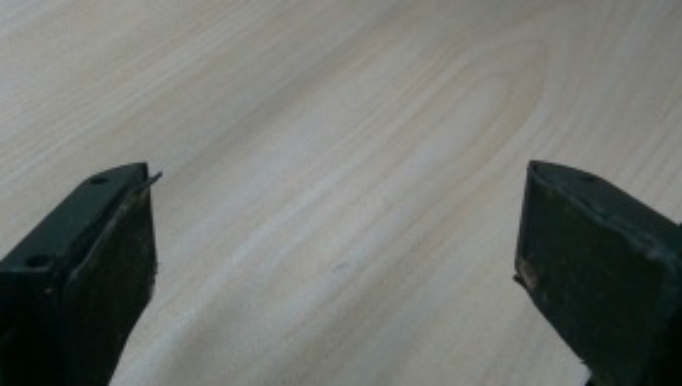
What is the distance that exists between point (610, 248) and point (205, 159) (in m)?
0.107

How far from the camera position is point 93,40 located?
0.166 m

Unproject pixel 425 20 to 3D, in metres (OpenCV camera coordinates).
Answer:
(0.030, -0.062, 0.187)

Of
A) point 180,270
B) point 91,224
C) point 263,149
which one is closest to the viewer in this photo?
point 91,224

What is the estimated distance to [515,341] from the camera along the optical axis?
0.440 feet

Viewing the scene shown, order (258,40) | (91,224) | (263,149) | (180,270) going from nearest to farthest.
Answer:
(91,224), (180,270), (263,149), (258,40)

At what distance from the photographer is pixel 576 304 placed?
0.275 feet

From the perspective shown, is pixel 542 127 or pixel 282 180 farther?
pixel 542 127

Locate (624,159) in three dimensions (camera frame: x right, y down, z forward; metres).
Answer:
(0.085, -0.011, 0.166)

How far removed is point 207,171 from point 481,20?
113 millimetres

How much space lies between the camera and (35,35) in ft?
0.539

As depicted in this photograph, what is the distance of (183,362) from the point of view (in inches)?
4.79

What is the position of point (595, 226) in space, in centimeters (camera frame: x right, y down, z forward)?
(3.5, 0.4, 7.6)

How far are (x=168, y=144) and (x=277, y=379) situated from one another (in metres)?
0.072

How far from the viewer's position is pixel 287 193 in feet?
0.480

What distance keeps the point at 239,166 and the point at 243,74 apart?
35 mm

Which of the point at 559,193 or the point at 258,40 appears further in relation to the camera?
the point at 258,40

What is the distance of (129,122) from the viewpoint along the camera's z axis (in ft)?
0.499

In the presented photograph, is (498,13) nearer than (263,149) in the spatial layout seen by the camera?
No

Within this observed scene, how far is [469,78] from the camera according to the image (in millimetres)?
175

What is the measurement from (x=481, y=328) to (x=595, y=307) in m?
0.057

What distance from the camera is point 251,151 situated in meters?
0.152

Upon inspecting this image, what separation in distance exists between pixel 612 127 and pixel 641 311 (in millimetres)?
115
